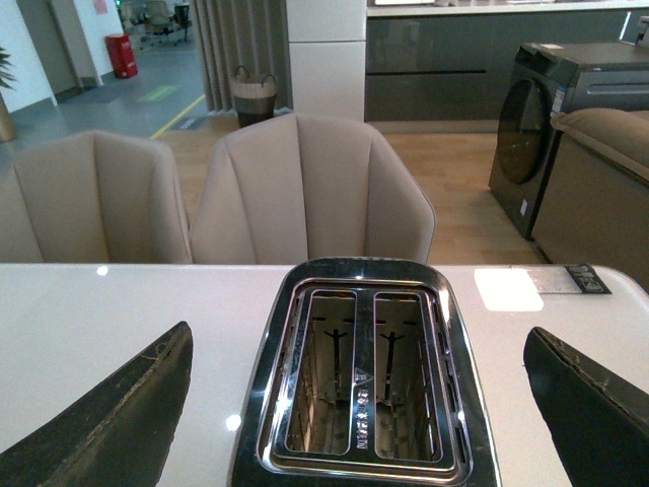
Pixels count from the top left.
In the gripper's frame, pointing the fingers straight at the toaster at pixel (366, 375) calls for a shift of 2 cm to the right and 14 cm down.
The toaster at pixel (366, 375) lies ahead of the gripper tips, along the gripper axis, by 11 cm.
